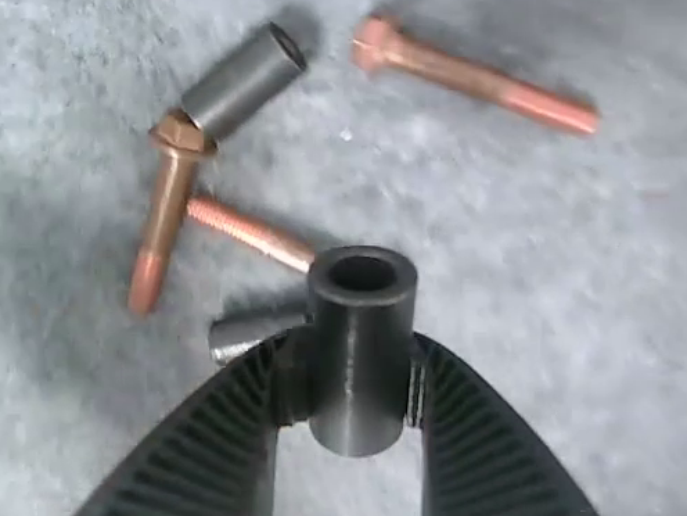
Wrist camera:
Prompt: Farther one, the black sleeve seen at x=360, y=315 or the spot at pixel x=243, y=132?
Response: That's the spot at pixel x=243, y=132.

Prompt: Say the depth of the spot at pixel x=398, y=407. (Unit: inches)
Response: I'd estimate 4.6 inches.

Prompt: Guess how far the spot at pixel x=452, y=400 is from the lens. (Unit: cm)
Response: Depth: 10.6 centimeters.

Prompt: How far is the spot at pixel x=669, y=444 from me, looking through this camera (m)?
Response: 0.227 meters, roughly.

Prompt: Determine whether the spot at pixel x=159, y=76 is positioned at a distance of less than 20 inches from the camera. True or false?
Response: true

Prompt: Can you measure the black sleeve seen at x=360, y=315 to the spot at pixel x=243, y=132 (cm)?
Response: ~11.2 centimeters

